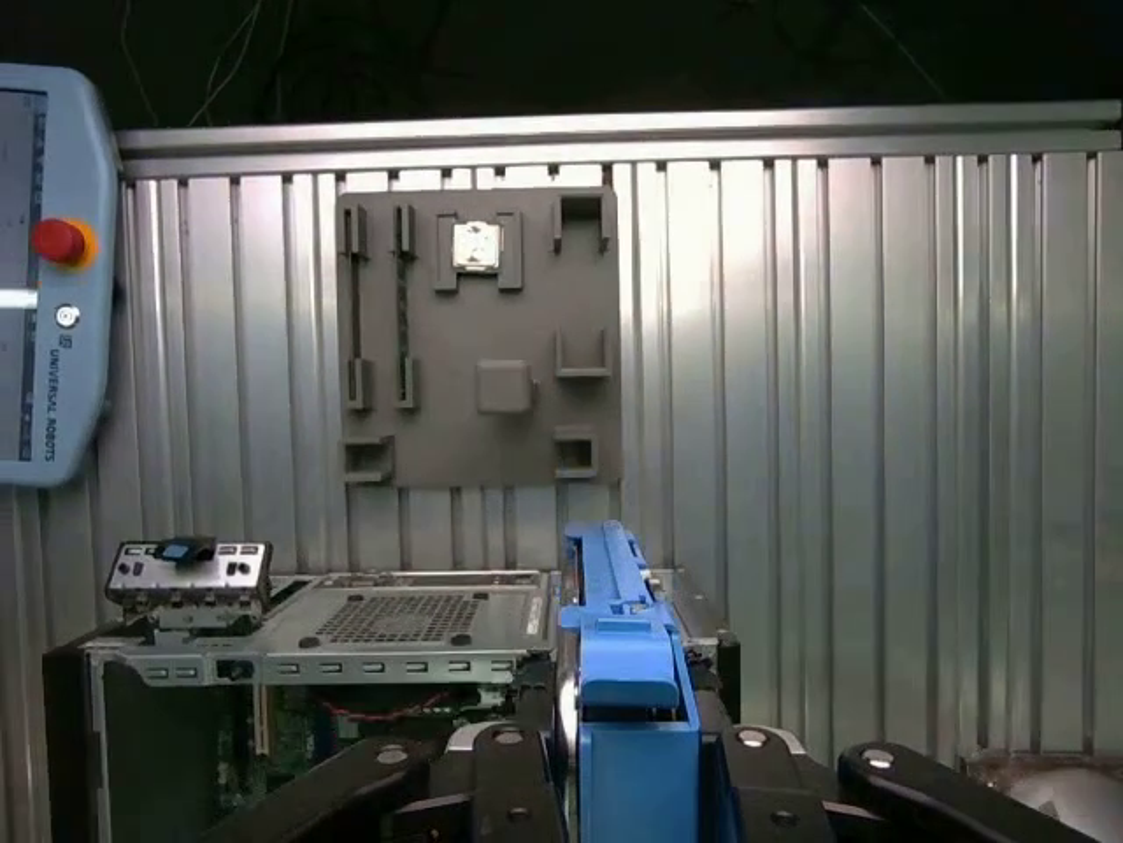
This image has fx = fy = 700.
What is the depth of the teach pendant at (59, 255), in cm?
48.4
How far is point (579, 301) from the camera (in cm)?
50.5
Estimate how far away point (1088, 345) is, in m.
0.510
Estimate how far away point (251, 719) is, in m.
0.501
